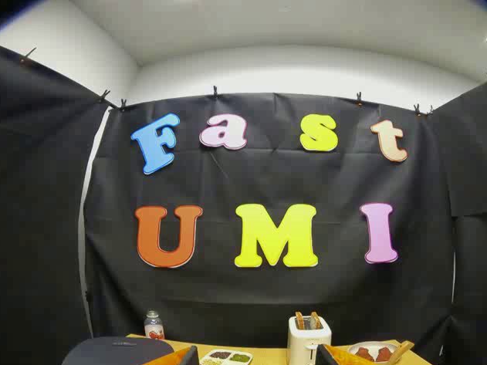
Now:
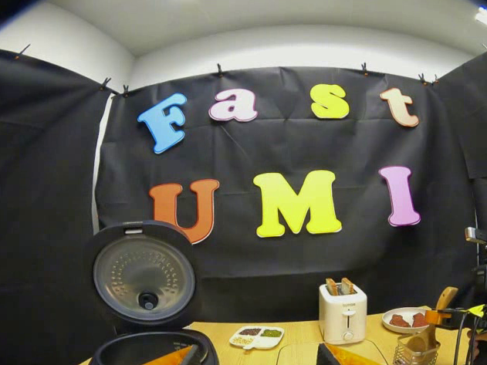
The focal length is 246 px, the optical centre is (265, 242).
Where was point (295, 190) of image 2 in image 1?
[276, 223]
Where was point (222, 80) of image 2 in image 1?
[216, 103]
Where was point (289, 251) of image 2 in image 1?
[265, 281]
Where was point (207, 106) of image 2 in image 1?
[199, 130]
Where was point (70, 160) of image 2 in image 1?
[63, 172]
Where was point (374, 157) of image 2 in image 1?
[358, 192]
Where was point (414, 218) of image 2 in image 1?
[391, 256]
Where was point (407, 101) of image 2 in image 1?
[397, 134]
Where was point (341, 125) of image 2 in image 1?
[328, 158]
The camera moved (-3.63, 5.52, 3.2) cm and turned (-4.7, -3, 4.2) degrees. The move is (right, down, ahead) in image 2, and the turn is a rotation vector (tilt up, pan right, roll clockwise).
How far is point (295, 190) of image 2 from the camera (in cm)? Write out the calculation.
Same point in image 1: (276, 223)
Lens distortion: too large to triangulate
Depth by eye ≈ 94.8 cm
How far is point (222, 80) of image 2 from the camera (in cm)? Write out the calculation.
Same point in image 1: (216, 103)
Lens distortion: too large to triangulate
Depth by eye ≈ 94.4 cm
